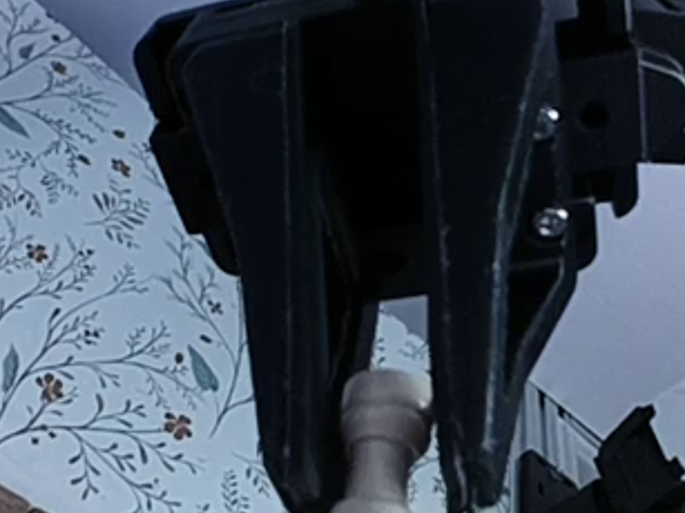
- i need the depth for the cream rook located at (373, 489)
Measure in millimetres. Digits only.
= 90
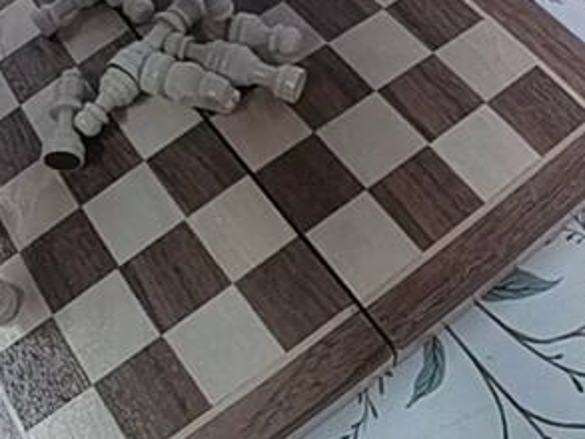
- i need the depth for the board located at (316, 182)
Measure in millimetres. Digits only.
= 243
